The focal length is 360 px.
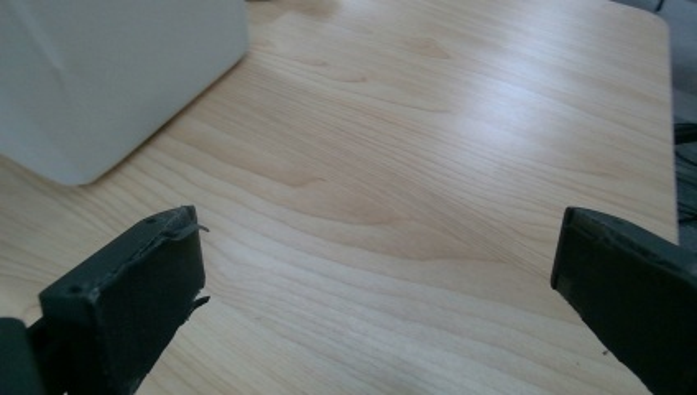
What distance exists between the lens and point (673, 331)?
2.35 inches

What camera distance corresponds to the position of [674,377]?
6.0cm

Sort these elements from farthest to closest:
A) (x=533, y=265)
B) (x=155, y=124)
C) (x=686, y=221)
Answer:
(x=686, y=221)
(x=155, y=124)
(x=533, y=265)

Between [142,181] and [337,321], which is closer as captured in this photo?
[337,321]

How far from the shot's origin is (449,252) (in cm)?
18.5

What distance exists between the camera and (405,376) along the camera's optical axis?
5.94 inches

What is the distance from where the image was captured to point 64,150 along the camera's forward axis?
0.170m

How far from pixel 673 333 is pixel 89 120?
0.222 metres

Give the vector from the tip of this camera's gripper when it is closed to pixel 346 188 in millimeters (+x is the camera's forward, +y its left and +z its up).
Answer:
(91, 10, 11)

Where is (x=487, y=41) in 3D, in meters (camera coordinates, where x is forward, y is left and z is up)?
(0.301, -0.118, 0.131)

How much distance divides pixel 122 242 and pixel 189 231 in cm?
1.4

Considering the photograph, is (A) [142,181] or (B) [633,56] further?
(B) [633,56]

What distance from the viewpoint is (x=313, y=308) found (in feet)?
0.539

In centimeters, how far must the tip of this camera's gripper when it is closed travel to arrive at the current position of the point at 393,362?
7.8

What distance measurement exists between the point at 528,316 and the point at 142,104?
0.753 feet

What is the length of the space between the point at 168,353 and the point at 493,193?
18.5 cm

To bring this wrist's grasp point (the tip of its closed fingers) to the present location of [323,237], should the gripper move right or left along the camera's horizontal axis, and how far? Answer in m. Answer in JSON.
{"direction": "left", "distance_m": 0.022}

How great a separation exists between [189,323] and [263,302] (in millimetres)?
33

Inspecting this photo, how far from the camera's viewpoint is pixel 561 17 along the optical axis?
33.5cm

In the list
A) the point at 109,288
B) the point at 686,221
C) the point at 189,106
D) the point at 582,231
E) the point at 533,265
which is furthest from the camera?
the point at 686,221

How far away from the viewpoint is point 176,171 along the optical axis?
0.203 metres

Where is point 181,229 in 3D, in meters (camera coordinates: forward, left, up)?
(0.079, 0.037, -0.007)

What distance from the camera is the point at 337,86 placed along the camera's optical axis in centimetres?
25.4

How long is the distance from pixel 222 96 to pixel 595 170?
9.75 inches

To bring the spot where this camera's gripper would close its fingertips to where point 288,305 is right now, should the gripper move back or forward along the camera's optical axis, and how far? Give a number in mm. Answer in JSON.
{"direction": "forward", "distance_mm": 52}

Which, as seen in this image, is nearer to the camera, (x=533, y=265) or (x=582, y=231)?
(x=582, y=231)

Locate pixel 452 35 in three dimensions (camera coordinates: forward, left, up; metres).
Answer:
(0.303, -0.089, 0.137)
